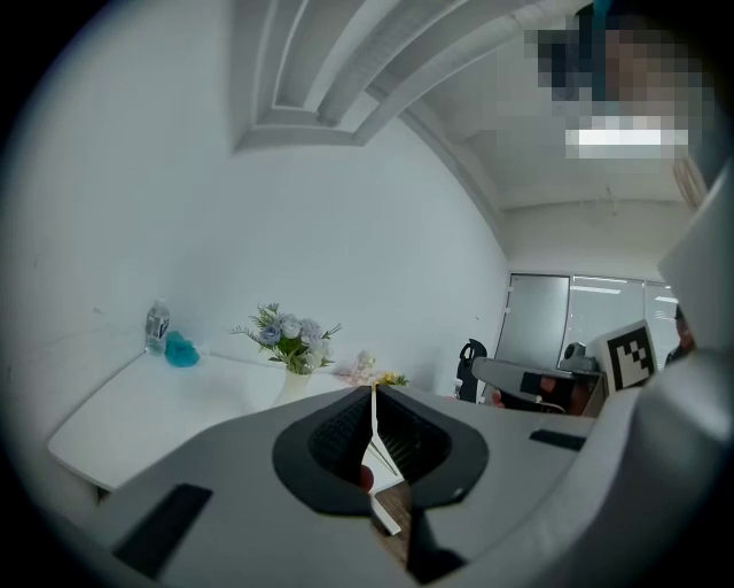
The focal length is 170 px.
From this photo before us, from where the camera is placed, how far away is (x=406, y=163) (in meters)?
0.99

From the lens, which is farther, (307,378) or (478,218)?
(478,218)

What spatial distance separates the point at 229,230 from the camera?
551 mm

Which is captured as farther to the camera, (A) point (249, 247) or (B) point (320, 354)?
(A) point (249, 247)

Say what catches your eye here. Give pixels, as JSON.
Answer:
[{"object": "bottle", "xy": [155, 324]}]

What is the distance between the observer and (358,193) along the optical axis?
83.2cm

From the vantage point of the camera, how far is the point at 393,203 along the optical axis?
0.96 meters

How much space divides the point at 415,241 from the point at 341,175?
60.2 centimetres

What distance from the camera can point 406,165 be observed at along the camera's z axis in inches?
39.07

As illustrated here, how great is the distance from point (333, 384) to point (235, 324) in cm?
49.2

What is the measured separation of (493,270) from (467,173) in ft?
4.13

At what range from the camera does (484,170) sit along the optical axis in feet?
5.88

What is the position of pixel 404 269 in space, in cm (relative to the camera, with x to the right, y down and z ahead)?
(21.2, -17.1, 104.8)

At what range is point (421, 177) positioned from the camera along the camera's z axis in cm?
107.2

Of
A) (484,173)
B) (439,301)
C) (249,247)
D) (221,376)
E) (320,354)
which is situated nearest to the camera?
(320,354)

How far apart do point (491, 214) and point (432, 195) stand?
1704 millimetres

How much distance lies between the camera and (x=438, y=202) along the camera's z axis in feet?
3.91

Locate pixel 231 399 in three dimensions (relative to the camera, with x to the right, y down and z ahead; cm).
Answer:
(-40.4, 29.8, 38.1)
